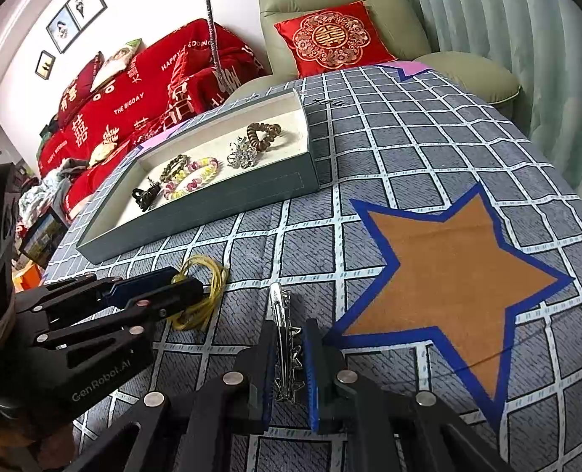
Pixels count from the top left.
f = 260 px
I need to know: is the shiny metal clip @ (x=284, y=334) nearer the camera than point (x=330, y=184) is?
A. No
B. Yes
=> B
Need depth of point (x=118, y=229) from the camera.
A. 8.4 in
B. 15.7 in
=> A
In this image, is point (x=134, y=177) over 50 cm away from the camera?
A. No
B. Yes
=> A
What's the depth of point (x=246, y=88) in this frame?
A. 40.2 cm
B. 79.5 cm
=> B
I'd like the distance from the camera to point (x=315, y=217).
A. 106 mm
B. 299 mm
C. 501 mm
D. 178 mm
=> D
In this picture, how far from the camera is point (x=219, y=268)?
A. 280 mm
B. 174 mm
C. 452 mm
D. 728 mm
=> B
